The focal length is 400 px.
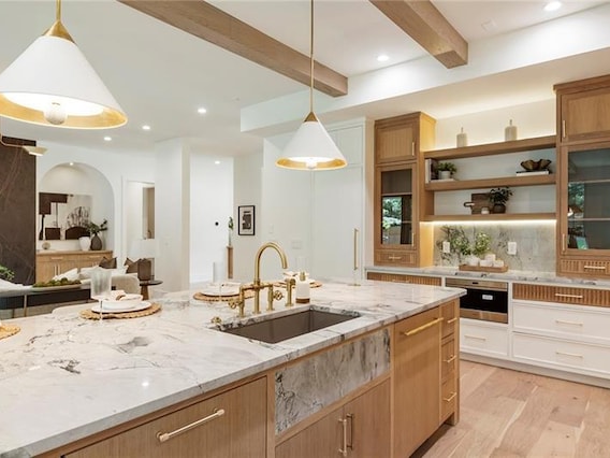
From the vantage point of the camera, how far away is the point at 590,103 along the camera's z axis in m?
3.36

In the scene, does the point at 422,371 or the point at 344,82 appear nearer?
the point at 422,371

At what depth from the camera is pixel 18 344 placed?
4.41ft

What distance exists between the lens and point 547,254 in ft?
13.1

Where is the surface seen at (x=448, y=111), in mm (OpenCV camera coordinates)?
(1590, -1304, 4385)

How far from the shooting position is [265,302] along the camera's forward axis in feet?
7.13

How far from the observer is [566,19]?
294 centimetres

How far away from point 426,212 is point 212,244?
6663 mm

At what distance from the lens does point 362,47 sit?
11.5ft

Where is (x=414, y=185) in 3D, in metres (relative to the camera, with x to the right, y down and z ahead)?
(1.22, -0.49, 4.42)

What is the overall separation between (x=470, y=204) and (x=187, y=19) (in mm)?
3331

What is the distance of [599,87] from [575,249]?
1.38 metres

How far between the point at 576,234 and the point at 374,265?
202cm

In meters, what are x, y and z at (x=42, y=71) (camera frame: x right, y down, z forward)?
(-0.76, -0.46, 1.16)

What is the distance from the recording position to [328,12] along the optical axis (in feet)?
9.60

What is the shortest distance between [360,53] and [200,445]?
3428 mm

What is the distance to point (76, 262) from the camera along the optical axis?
7752 millimetres

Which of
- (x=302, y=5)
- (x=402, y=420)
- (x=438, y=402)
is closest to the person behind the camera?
(x=402, y=420)

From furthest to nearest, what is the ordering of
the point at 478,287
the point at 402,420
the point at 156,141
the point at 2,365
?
the point at 156,141 → the point at 478,287 → the point at 402,420 → the point at 2,365

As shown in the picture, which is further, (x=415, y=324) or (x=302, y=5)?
(x=302, y=5)

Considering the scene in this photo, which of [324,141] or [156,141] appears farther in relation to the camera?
[156,141]

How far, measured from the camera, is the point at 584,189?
3440mm

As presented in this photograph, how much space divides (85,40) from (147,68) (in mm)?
625
